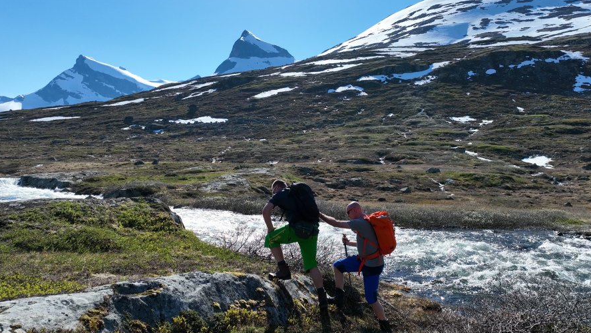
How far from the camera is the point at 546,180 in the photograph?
2215 inches

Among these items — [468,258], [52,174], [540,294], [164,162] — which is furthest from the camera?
[164,162]

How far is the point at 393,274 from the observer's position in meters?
18.3

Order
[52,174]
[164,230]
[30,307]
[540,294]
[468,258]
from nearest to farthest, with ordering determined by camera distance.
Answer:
[30,307]
[540,294]
[164,230]
[468,258]
[52,174]

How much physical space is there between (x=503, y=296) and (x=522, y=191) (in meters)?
43.6

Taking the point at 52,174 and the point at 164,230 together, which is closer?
the point at 164,230

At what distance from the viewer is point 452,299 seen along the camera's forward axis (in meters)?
15.2

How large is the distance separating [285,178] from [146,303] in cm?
4420

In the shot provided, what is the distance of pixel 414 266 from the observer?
19786mm

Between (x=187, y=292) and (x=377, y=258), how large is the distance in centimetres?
414

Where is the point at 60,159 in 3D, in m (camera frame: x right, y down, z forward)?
(-44.96, -1.28, 74.49)

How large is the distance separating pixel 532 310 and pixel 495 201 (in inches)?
1454

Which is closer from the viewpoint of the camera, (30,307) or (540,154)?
(30,307)

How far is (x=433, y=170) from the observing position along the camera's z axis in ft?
196

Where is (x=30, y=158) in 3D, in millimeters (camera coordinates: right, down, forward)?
(-52258, -1582, 77012)

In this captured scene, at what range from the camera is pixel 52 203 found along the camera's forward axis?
15.6 meters

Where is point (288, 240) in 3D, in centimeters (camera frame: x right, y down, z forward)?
(-15, 169, 864)

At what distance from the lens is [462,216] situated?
31475 mm

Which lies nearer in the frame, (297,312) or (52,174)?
(297,312)

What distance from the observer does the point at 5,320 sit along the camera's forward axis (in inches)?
223

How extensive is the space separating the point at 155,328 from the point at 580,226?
32.4 metres

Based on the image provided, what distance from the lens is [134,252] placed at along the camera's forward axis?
1193cm

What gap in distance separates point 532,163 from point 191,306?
77.5m
